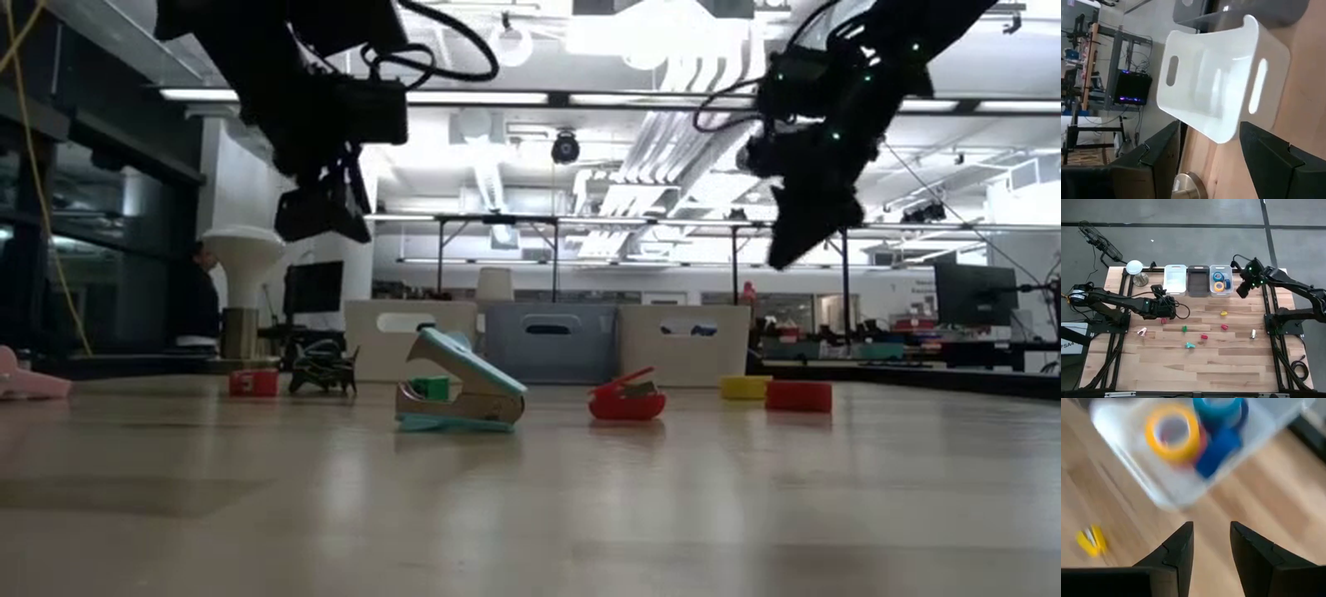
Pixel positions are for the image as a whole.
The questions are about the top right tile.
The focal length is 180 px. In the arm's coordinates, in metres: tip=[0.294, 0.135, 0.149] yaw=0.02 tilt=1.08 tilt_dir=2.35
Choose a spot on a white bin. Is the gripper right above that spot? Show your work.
White bin: pixel (1217, 83)
Spot straight below the gripper: (1311, 145)
Offset right in the image: about -0.127 m
Offset up in the image: about 0.119 m
Image right, in the arm's axes = (cos(yaw), sin(yaw)) = (cos(0.02), sin(0.02)) = (1.000, 0.020)
Image up, in the arm's axes = (-sin(yaw), cos(yaw)) = (-0.020, 1.000)
Move = offset right * image right + offset up * image up = -0.127 * (1.000, 0.020) + 0.119 * (-0.020, 1.000) = (-0.129, 0.116) m
Target = tip + move = (0.294, 0.135) + (-0.129, 0.116) = (0.165, 0.251) m
Distance to move = sqrt((-0.129)^2 + 0.116^2) = 0.173 m
Lined up (within 0.02 m)? 0.173 >= 0.02, so no
